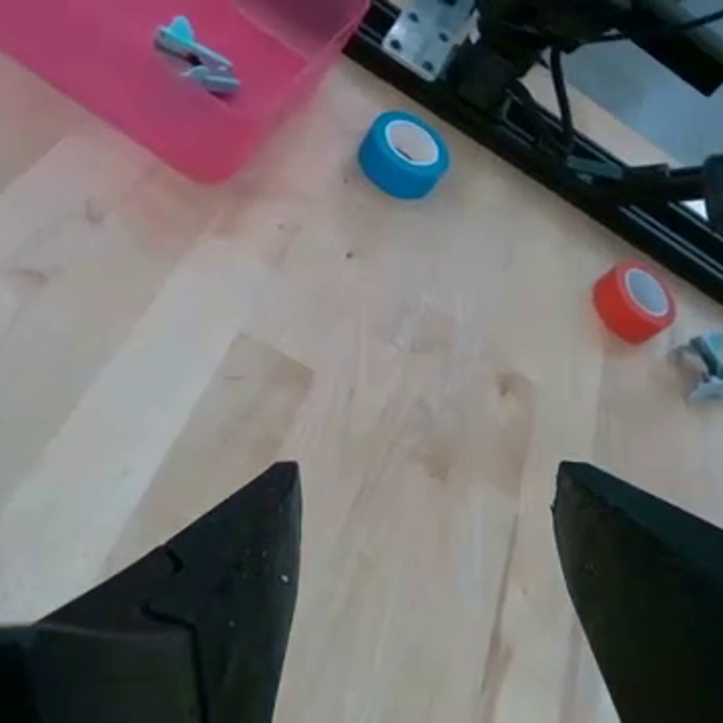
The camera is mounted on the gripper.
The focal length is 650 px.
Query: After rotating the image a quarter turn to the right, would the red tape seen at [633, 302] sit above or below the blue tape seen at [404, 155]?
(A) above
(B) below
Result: B
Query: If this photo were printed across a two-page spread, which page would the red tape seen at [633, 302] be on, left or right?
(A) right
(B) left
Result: A
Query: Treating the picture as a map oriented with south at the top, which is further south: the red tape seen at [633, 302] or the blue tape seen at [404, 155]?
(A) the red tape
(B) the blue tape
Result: B
